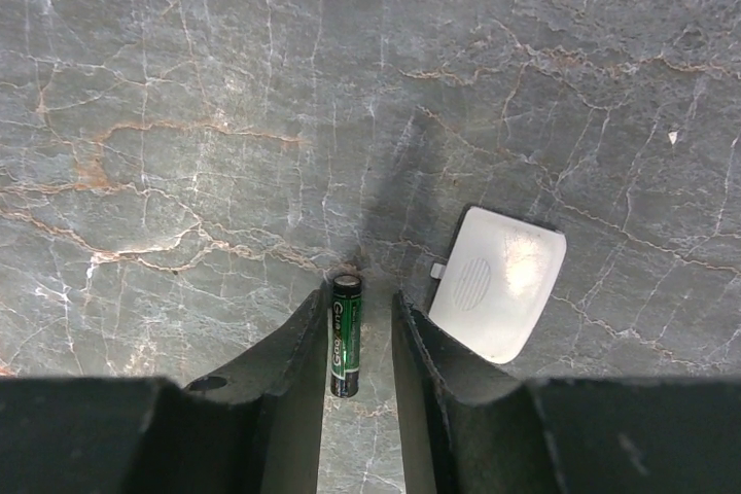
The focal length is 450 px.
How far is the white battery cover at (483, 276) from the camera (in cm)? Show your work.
Actual size ≈ 3.5 cm
Endpoints: (448, 258), (543, 306)
Size in the image = √((543 − 448)² + (306 − 258)²) = 106 px
Depth = focal length × actual size / size in the image = 450 × 3.5 / 106 = 14.9 cm
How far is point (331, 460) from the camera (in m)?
0.176
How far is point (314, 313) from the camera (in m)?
0.118
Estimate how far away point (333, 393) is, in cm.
15.9
